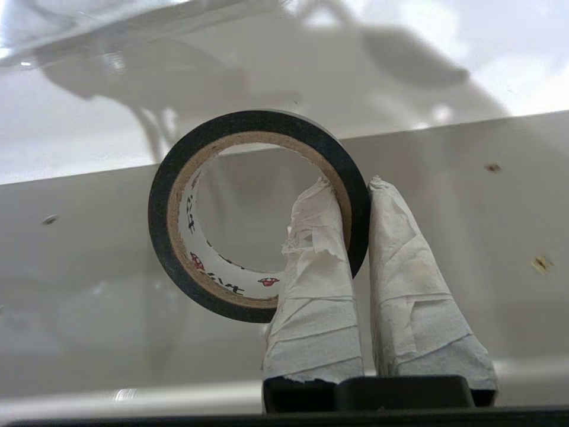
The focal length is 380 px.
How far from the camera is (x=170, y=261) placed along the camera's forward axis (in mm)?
136

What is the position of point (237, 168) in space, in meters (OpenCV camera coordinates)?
(-0.028, -0.027, 0.235)

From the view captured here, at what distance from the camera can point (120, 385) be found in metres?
0.16

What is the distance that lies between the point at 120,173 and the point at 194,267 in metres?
0.14

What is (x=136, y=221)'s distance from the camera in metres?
0.23

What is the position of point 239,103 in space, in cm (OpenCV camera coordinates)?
(-2.4, -5.8, 20.5)

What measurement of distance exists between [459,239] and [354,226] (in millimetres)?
79

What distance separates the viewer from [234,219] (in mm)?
216

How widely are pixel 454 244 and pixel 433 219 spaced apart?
16mm

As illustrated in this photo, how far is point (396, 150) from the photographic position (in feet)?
0.69

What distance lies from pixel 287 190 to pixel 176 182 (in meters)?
0.10

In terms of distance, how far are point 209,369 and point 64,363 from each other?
6.8cm

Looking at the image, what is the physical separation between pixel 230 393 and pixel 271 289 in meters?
0.05

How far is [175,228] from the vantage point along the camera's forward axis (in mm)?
133

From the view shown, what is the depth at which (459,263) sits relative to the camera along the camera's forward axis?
0.545 feet

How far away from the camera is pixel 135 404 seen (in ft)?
0.52

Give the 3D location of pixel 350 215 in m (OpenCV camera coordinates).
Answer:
(0.021, 0.001, 0.122)

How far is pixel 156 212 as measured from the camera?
0.13 meters
